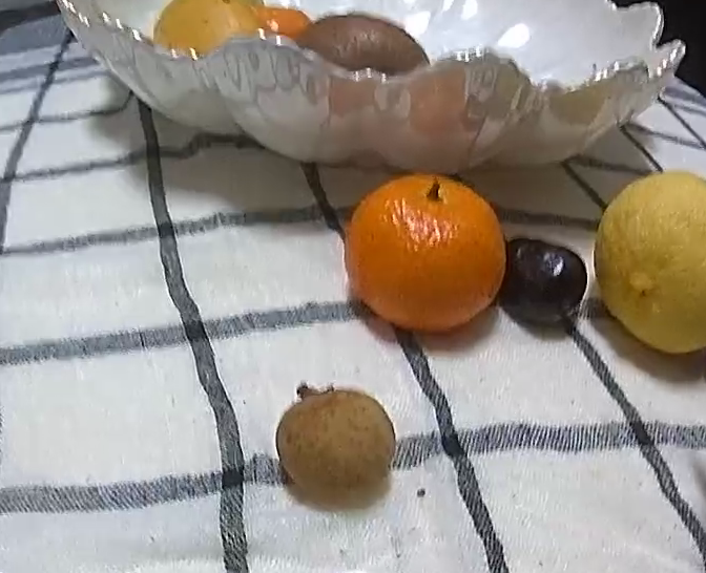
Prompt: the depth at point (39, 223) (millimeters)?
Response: Approximately 219 millimeters.

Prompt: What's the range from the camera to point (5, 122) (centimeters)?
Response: Maybe 28.4 centimeters.

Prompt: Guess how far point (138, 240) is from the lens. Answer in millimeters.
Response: I'd estimate 214 millimeters.

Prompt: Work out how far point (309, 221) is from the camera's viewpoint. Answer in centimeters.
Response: The depth is 23.0 centimeters.

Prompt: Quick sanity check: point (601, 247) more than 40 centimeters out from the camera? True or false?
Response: False

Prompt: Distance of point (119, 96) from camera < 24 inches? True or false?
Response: True

